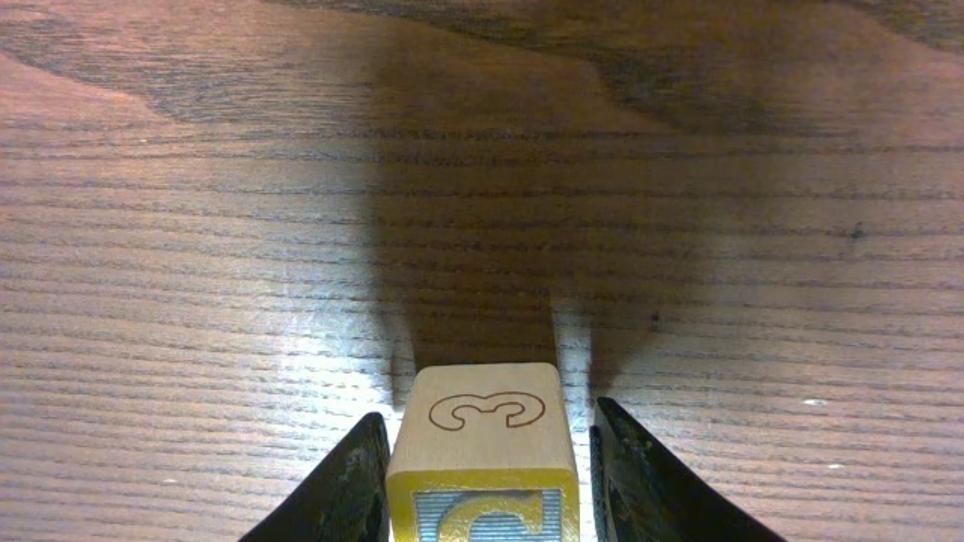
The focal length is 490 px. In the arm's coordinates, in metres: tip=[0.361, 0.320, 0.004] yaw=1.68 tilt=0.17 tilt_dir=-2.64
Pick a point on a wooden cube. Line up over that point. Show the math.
Wooden cube: at (482, 437)
Spot straight below the gripper: (476, 448)
Error right in the image ~ 0.002 m
Error up in the image ~ 0.012 m
Image right, in the arm's axes = (cos(yaw), sin(yaw)) = (cos(1.68), sin(1.68)) = (-0.109, 0.994)
Image up, in the arm's axes = (-sin(yaw), cos(yaw)) = (-0.994, -0.109)
Move = error right * image right + error up * image up = 0.002 * (-0.109, 0.994) + 0.012 * (-0.994, -0.109) = (-0.012, 0.001) m
Target = tip + move = (0.361, 0.320) + (-0.012, 0.001) = (0.349, 0.321) m
Distance to move = sqrt((-0.012)**2 + 0.001**2) = 0.012 m
Lined up before the move (within 0.02 m)? 0.012 < 0.02, so yes
